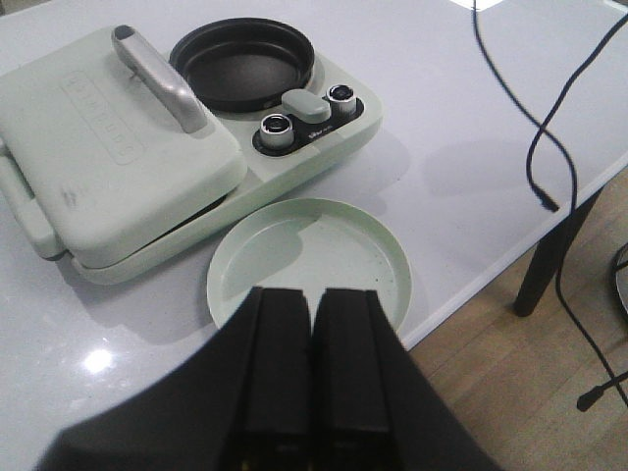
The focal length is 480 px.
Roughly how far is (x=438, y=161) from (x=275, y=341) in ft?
1.62

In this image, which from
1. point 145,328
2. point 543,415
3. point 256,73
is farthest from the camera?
point 543,415

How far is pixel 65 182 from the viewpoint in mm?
406

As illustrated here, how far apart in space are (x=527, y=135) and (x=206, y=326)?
16.82 inches

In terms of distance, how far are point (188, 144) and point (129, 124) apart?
6.5 centimetres

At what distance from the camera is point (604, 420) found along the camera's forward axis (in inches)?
44.28

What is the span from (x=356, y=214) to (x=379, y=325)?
390 millimetres

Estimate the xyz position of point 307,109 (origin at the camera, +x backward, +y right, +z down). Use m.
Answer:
(-0.459, -0.007, -0.100)

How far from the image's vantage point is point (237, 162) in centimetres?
42.2

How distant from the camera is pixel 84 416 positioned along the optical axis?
0.38m

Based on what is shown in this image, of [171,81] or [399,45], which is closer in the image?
[171,81]

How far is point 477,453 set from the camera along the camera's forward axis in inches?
2.62

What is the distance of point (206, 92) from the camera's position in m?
0.55

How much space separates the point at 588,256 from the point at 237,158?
131.6 cm

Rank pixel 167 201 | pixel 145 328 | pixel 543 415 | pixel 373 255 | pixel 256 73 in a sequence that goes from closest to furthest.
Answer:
pixel 167 201 < pixel 145 328 < pixel 373 255 < pixel 256 73 < pixel 543 415

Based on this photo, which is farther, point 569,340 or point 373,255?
point 569,340

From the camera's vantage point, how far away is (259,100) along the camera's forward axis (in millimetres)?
513

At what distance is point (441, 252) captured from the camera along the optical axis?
47.8 cm

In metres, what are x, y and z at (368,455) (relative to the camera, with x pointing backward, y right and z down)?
(-0.072, 0.008, 0.036)

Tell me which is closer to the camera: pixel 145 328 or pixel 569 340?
pixel 145 328

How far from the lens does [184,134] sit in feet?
1.40

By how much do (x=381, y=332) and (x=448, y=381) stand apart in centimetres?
119.1

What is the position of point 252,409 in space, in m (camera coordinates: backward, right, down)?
(-0.075, -0.010, 0.030)
